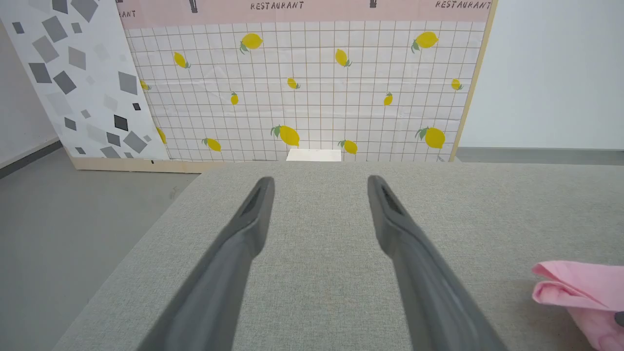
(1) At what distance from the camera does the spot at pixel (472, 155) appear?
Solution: 41 in.
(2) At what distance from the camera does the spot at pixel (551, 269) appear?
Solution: 7 in.
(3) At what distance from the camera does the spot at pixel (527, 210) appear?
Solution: 13 in.
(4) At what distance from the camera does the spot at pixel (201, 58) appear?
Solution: 31 in.
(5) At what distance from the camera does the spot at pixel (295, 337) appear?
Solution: 8 in.
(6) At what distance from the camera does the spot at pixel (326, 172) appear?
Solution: 17 in.
